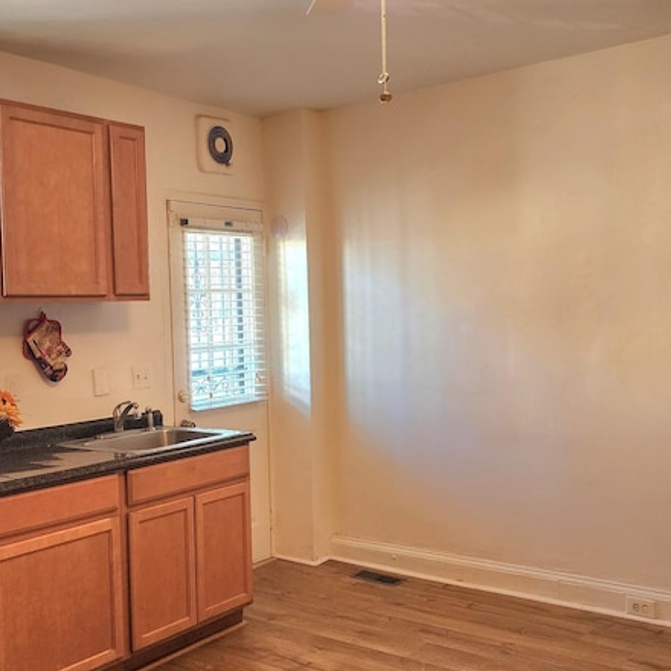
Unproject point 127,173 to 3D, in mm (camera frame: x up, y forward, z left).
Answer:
(686, 3469, 881)

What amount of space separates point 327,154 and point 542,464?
2.04m

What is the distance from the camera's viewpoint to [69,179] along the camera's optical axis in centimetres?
322

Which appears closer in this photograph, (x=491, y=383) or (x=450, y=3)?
(x=450, y=3)

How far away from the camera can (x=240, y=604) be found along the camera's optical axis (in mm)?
3602

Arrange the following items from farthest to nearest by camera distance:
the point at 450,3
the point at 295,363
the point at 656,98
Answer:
the point at 295,363
the point at 656,98
the point at 450,3

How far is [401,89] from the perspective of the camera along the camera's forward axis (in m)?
4.25

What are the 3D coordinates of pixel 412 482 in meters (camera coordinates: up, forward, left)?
(-0.79, 4.40, -0.41)

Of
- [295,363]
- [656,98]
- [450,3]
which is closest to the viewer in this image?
[450,3]

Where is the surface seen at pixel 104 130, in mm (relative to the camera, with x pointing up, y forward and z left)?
(842, 3373, 951)

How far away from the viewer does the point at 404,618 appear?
377 centimetres

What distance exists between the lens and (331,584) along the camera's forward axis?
423 cm

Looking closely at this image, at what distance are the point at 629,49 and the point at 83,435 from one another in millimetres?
2931

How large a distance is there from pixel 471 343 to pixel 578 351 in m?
0.54

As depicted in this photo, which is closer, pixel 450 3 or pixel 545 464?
pixel 450 3

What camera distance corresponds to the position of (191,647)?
3.41m

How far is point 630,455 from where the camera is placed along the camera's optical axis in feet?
12.3

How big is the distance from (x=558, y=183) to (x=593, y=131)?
265 mm

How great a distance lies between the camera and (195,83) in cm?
394

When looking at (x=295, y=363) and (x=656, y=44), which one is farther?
(x=295, y=363)

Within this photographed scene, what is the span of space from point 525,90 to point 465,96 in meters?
0.30

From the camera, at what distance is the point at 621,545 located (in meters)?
3.78

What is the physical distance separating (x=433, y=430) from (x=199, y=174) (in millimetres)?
1816
